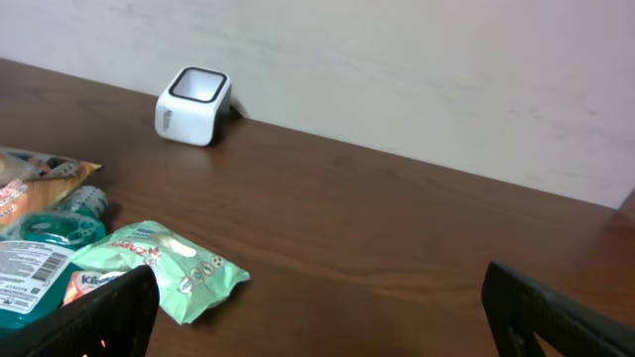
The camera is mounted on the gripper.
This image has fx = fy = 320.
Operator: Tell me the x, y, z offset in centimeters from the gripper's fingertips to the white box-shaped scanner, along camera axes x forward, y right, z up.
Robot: (36.3, -17.2, 13.7)
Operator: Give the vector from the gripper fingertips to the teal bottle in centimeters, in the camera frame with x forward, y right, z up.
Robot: (15.3, -20.6, -1.3)
